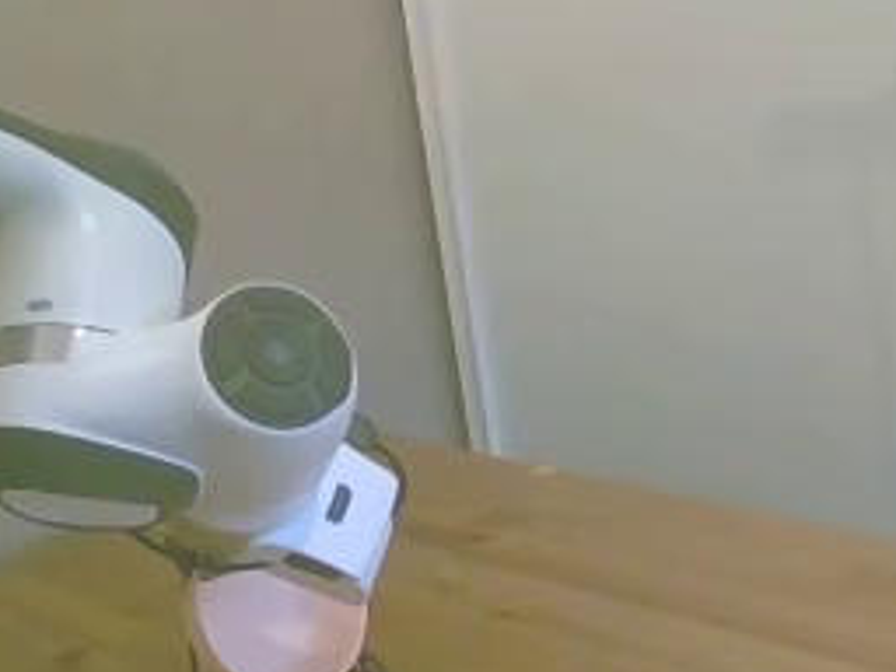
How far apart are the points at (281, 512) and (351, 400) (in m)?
0.099
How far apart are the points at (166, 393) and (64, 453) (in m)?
0.051
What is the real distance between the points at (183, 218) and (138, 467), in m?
0.132
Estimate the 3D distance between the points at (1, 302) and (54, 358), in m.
0.044
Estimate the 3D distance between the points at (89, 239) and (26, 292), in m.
0.037
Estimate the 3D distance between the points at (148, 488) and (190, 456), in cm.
2.3
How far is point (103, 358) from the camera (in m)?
0.601
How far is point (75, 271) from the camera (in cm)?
62.5
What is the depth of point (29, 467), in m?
0.593
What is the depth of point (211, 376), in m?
0.588
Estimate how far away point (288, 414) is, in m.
0.595
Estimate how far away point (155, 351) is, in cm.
59.9
